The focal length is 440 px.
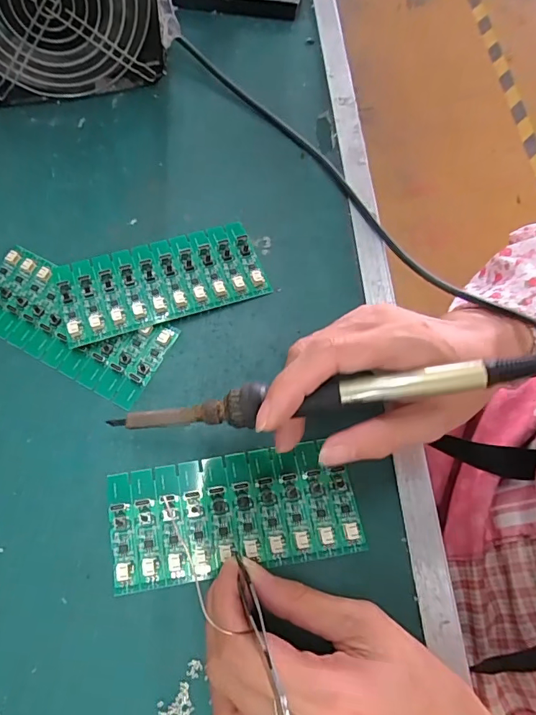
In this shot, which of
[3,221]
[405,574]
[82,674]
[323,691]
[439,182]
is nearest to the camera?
[323,691]

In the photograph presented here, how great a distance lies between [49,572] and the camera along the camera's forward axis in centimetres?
22.8

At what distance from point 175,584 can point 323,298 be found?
20.0 cm

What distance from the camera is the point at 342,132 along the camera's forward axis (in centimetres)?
36.1

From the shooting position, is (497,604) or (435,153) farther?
(435,153)

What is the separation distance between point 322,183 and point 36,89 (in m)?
0.242

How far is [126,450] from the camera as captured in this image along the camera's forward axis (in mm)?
258

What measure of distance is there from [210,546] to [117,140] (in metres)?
0.307

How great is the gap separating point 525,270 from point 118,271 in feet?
0.857

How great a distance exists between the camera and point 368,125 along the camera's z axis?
1413 millimetres

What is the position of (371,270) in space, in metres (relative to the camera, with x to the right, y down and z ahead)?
(0.068, -0.061, 0.320)

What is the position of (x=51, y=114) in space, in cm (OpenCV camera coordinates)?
(-18.1, -20.2, 34.2)

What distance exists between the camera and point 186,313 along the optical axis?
0.943 ft

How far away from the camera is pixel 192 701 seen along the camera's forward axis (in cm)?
21.8

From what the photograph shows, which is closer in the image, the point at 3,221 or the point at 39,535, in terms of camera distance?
the point at 39,535

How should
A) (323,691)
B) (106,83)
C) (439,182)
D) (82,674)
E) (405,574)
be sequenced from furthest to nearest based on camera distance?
(439,182)
(106,83)
(405,574)
(82,674)
(323,691)

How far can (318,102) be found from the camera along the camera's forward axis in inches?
14.54

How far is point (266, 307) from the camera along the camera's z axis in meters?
0.303

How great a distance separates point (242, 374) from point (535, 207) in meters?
1.436

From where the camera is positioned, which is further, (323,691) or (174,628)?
(174,628)

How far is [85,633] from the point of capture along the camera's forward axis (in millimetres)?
222

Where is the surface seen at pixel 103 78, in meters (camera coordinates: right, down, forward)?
(-0.137, -0.227, 0.342)

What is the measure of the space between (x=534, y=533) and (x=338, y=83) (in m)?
0.382
